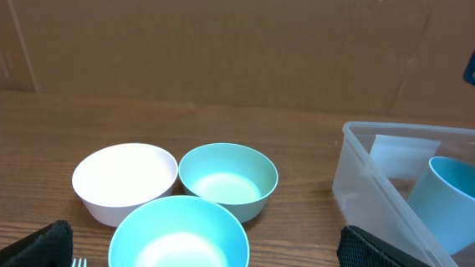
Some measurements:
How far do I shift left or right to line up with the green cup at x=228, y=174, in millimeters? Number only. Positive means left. -29
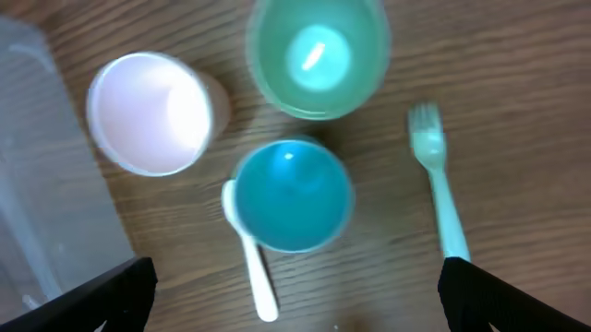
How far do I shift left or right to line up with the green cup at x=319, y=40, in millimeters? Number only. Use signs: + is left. -20
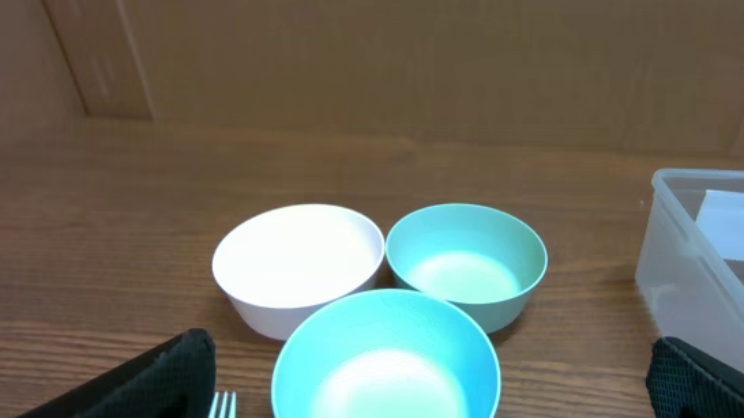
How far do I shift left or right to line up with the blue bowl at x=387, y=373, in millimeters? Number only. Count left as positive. 30
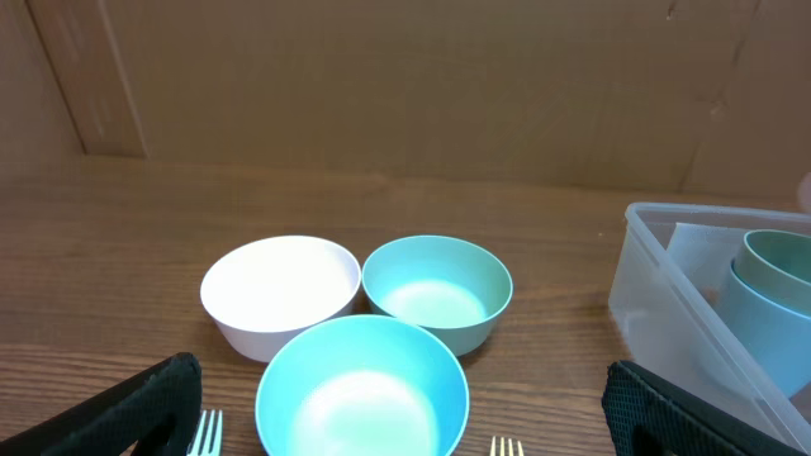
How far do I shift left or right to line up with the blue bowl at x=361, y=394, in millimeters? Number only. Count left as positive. 30
